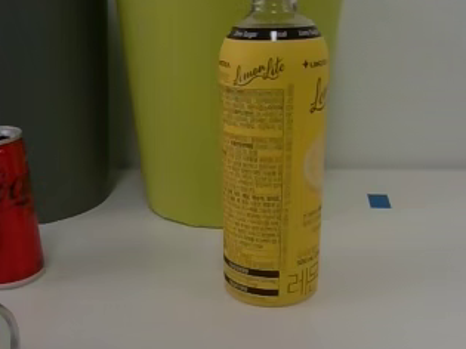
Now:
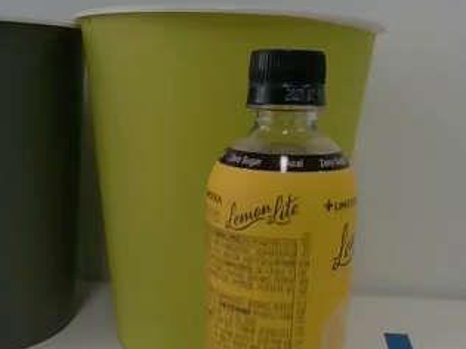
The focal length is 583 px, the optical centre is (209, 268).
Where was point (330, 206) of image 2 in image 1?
[307, 64]
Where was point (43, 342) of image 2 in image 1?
[87, 211]
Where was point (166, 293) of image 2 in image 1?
[187, 159]
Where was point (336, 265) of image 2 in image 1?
[313, 109]
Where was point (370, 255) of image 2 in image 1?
[357, 132]
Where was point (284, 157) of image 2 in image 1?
[274, 30]
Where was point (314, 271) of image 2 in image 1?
[297, 112]
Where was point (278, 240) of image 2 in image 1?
[271, 90]
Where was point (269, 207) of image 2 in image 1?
[264, 67]
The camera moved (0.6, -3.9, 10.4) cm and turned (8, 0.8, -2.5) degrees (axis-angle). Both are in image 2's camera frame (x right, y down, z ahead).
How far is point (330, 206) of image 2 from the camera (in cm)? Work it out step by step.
Match in image 1: (307, 64)
Lens distortion: small
With the camera's turn undone = (307, 64) rotated by (-8, -0.8, 2.5) degrees = (302, 156)
Shift in y = 156 - 206 = -50 px
Pixels from centre = 156 - 268 = -112 px
Depth = (focal length * move down - pixels from centre * move ahead) / shift = (583 * (-3.9) - (-112) * 10.4) / (-50) = (-2273.7 - (-1164.8)) / (-50) = -1108.9 / (-50) = 22.2 cm
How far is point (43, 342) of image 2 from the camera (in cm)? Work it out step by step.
Match in image 1: (87, 211)
Lens distortion: small
With the camera's turn undone = (87, 211) rotated by (-8, -0.8, 2.5) degrees = (80, 287)
Shift in y = 287 - 342 = -55 px
Pixels from centre = 287 - 268 = 19 px
Depth = (focal length * move down - pixels from centre * move ahead) / shift = (583 * (-3.9) - 19 * 10.4) / (-55) = (-2273.7 - 197.6) / (-55) = -2471.3 / (-55) = 44.9 cm
